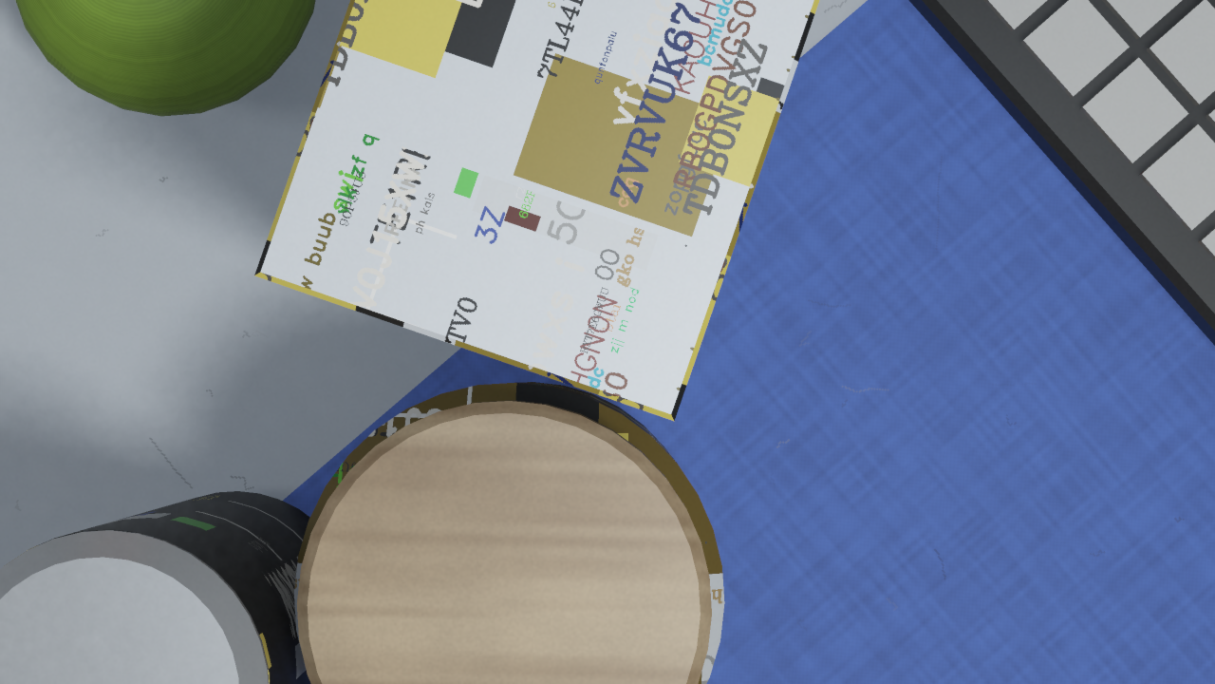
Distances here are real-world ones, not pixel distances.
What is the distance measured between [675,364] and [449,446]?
60 millimetres

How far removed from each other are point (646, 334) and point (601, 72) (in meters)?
0.039

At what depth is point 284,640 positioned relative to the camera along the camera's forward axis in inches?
15.11

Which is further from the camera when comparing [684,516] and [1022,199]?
[1022,199]

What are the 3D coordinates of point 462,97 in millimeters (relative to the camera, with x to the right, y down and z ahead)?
(-21, -36, 326)

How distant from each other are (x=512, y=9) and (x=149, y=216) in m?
0.190

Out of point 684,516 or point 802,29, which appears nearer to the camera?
point 802,29

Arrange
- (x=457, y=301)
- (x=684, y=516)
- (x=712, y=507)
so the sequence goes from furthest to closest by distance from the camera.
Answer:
1. (x=712, y=507)
2. (x=684, y=516)
3. (x=457, y=301)

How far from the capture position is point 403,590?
1.217 ft

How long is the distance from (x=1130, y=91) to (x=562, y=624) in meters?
0.188

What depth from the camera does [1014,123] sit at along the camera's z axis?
493 millimetres

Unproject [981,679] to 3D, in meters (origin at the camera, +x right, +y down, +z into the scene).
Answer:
(0.082, 0.074, 0.491)

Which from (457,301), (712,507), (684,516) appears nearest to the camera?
(457,301)

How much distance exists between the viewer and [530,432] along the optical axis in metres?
0.371

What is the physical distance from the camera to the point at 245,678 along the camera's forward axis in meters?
0.359

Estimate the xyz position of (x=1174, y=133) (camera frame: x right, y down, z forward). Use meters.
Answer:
(0.121, -0.045, 0.479)

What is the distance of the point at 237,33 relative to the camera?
0.446 meters

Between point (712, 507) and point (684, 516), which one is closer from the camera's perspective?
point (684, 516)

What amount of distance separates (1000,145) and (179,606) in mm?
223

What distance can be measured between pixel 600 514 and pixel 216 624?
0.213 ft

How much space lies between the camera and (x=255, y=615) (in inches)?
14.45

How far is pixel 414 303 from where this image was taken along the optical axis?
1.067ft

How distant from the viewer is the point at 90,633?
0.358 m
